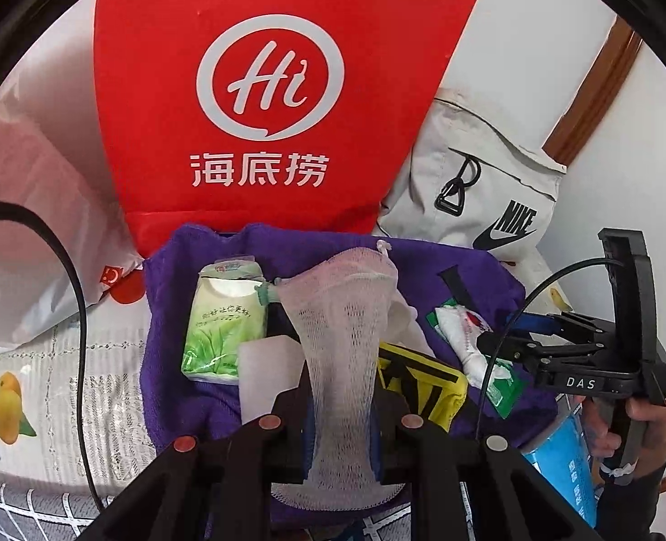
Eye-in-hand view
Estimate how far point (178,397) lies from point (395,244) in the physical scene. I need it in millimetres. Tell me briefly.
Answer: Going straight from point (395,244) to point (178,397) covers 216 millimeters.
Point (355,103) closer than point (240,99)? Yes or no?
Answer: No
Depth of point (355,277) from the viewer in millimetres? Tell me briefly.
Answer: The camera sees point (355,277) at a depth of 108 millimeters.
